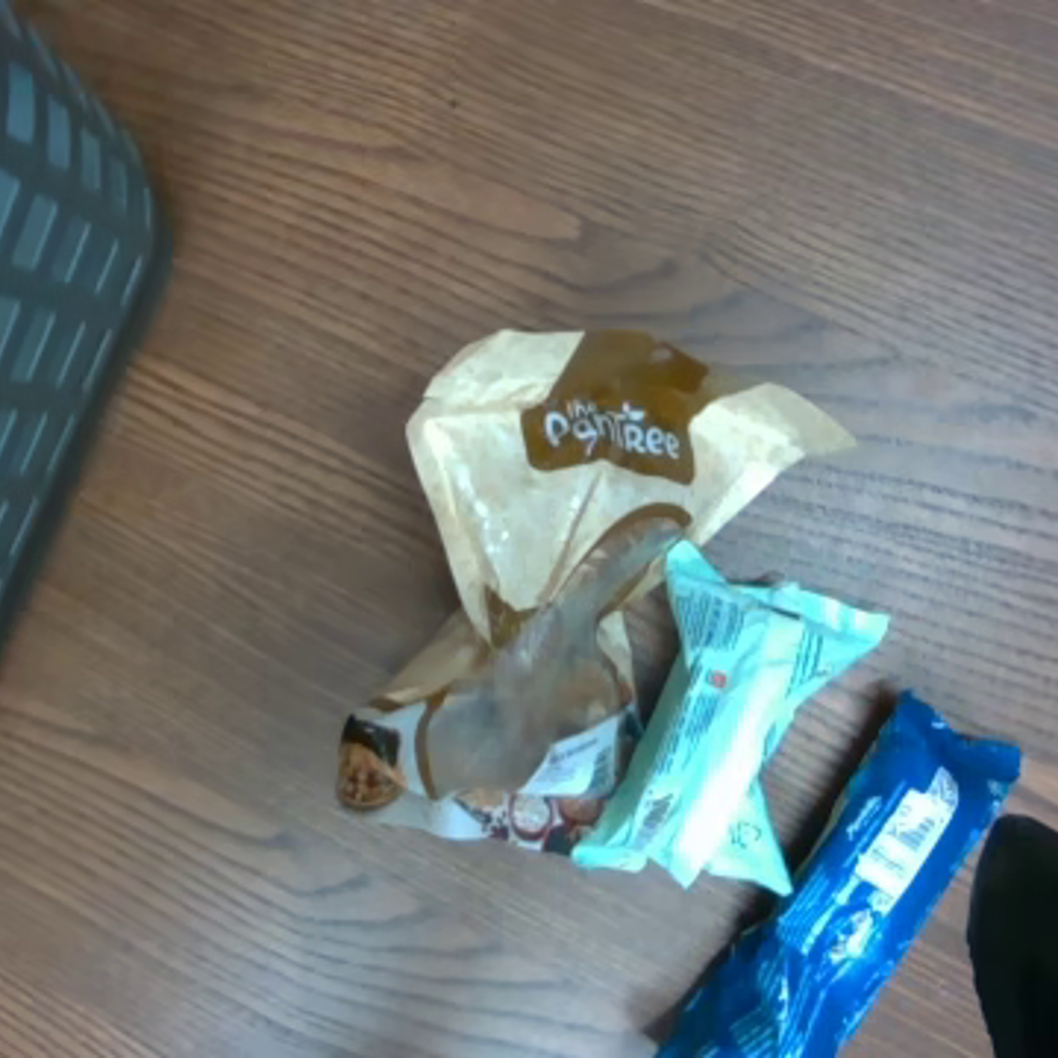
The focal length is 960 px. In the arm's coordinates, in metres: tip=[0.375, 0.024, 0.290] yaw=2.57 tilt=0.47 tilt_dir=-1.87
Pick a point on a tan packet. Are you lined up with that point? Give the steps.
Tan packet: at (595, 451)
Going straight down, the gripper lands at: (547, 634)
Error right in the image ≈ 0.014 m
Error up in the image ≈ 0.059 m
Image right, in the arm's axes = (cos(yaw), sin(yaw)) = (cos(2.57), sin(2.57)) = (-0.841, 0.541)
Image up, in the arm's axes = (-sin(yaw), cos(yaw)) = (-0.541, -0.841)
Move = error right × image right + error up × image up = 0.014 × (-0.841, 0.541) + 0.059 × (-0.541, -0.841) = (-0.044, -0.042) m
New position = tip + move = (0.375, 0.024) + (-0.044, -0.042) = (0.331, -0.018) m
Length of the move = √((-0.044)² + (-0.042)²) = 0.061 m
Lined up (within 0.02 m)? 0.061 ≥ 0.02, so no
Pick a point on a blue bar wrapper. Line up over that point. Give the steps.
Blue bar wrapper: at (792, 988)
Going straight down, the gripper lands at: (547, 634)
Error right in the image ≈ 0.087 m
Error up in the image ≈ -0.131 m
Image right, in the arm's axes = (cos(yaw), sin(yaw)) = (cos(2.57), sin(2.57)) = (-0.841, 0.541)
Image up, in the arm's axes = (-sin(yaw), cos(yaw)) = (-0.541, -0.841)
Move = error right × image right + error up × image up = 0.087 × (-0.841, 0.541) + (-0.131) × (-0.541, -0.841) = (-0.002, 0.157) m
New position = tip + move = (0.375, 0.024) + (-0.002, 0.157) = (0.373, 0.181) m
Length of the move = √((-0.002)² + 0.157²) = 0.157 m
Lined up before the move (within 0.02 m)? 0.157 ≥ 0.02, so no
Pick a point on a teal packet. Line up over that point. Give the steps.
Teal packet: at (771, 636)
Going straight down, the gripper lands at: (547, 634)
Error right in the image ≈ 0.076 m
Error up in the image ≈ -0.003 m
Image right, in the arm's axes = (cos(yaw), sin(yaw)) = (cos(2.57), sin(2.57)) = (-0.841, 0.541)
Image up, in the arm's axes = (-sin(yaw), cos(yaw)) = (-0.541, -0.841)
Move = error right × image right + error up × image up = 0.076 × (-0.841, 0.541) + (-0.003) × (-0.541, -0.841) = (-0.062, 0.044) m
New position = tip + move = (0.375, 0.024) + (-0.062, 0.044) = (0.313, 0.068) m
Length of the move = √((-0.062)² + 0.044²) = 0.076 m
Lined up before the move (within 0.02 m)? 0.076 ≥ 0.02, so no
